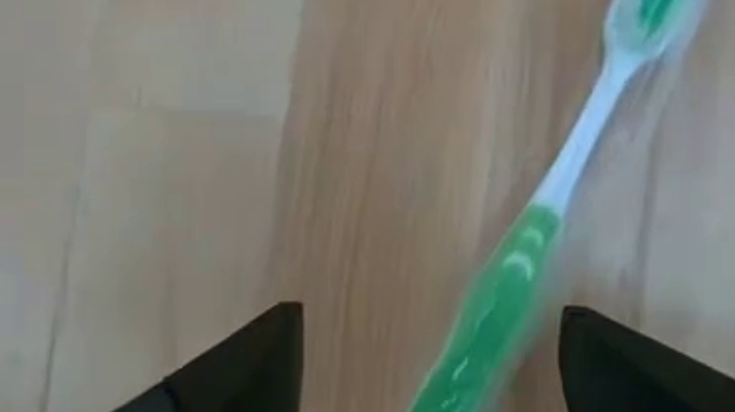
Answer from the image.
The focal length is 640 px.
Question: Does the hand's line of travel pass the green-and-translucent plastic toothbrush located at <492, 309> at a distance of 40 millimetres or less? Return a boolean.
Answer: true

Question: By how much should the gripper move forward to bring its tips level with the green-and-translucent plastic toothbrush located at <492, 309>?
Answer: Along the tool axis, the green-and-translucent plastic toothbrush located at <492, 309> sits beyond the tool tip by 0.8 inches.

